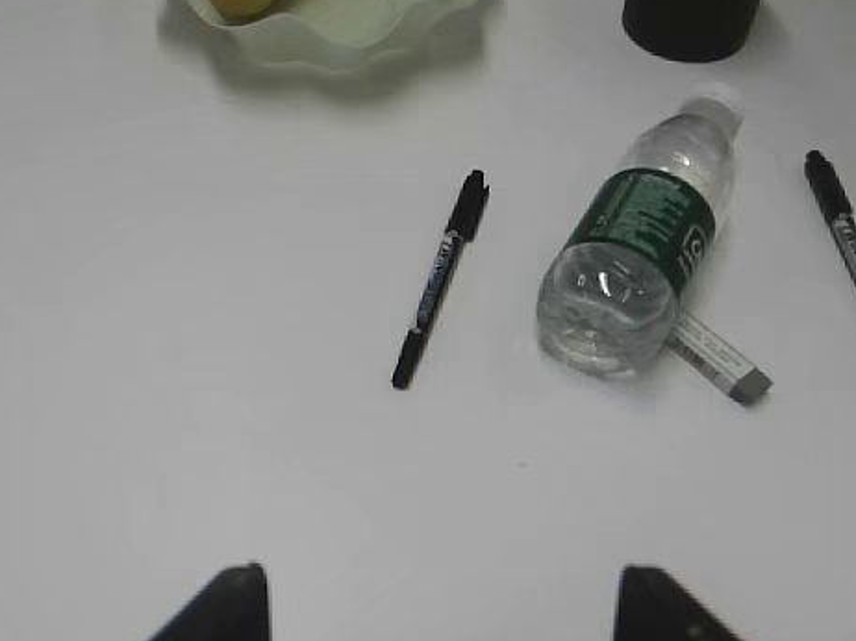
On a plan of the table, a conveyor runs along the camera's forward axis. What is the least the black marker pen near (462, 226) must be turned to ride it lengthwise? 15 deg
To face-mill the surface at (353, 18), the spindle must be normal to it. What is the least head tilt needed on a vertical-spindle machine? 1 deg
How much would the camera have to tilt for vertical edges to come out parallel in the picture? 52 deg
